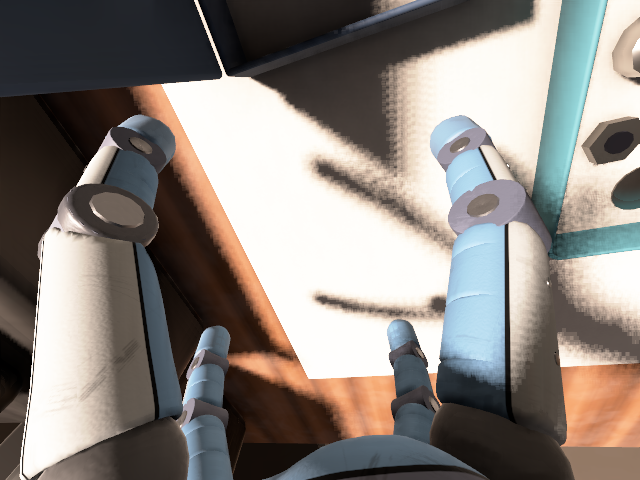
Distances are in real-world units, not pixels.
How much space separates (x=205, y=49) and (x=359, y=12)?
0.079 metres

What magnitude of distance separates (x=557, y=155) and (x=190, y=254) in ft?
0.898

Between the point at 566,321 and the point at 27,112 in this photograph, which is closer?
the point at 27,112

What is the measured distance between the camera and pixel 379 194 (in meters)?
0.179

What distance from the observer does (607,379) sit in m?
0.264

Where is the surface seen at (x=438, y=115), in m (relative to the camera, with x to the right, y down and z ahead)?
(0.070, -0.073, 0.150)

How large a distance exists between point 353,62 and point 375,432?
458 mm

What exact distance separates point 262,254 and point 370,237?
0.301 feet

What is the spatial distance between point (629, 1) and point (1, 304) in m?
0.349

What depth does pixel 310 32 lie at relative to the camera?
136 mm

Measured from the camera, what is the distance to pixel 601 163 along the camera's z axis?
0.149m

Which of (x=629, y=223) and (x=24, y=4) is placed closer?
(x=24, y=4)

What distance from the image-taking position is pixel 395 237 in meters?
0.196

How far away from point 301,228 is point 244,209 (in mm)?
46

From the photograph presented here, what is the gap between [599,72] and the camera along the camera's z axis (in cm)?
13.2

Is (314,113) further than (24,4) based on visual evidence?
Yes

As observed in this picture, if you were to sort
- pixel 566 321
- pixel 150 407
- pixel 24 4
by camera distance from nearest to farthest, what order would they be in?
pixel 150 407 < pixel 24 4 < pixel 566 321

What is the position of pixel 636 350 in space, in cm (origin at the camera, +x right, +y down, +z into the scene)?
(28.6, 10.0, 23.0)

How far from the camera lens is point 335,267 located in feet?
0.712

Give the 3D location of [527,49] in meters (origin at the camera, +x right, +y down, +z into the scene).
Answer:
(0.106, -0.097, 0.130)

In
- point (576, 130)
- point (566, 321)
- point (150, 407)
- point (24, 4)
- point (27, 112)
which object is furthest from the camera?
point (566, 321)

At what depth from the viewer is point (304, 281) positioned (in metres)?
0.229

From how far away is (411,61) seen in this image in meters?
0.138
